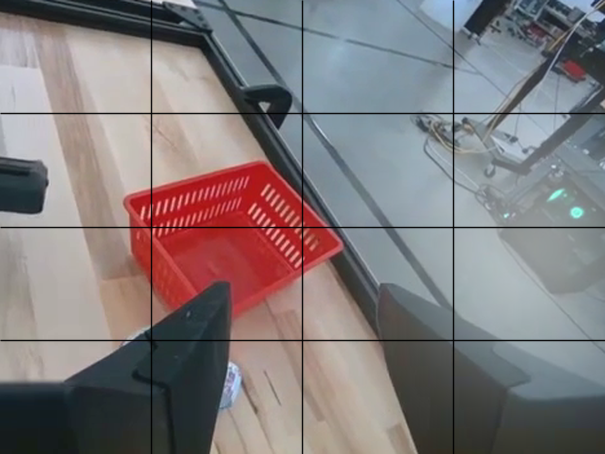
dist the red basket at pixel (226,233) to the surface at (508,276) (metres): 2.40
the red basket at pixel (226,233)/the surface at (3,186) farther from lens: red basket at pixel (226,233)
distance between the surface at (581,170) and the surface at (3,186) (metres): 2.90
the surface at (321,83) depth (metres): 3.06
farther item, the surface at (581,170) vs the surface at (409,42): surface at (409,42)
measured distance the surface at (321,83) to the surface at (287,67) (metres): 0.27
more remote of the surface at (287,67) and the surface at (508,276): surface at (287,67)
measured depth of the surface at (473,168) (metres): 3.27
